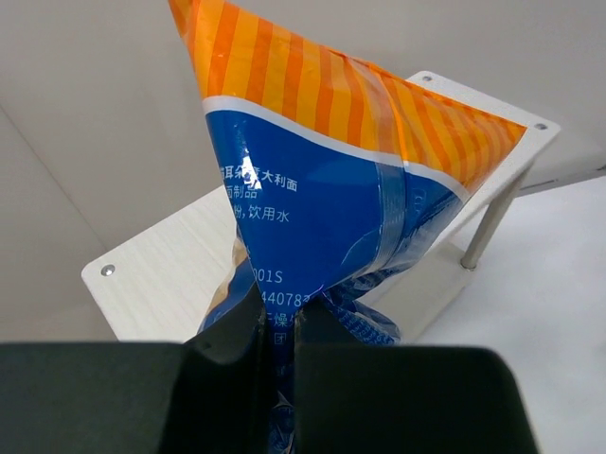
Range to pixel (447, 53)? 55.3 centimetres.
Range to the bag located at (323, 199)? 11.3 centimetres.
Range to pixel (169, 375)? 3.3 centimetres.
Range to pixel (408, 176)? 12.9 centimetres.
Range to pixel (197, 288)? 31.0 centimetres.
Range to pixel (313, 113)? 11.9 centimetres.
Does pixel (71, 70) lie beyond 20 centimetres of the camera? Yes.
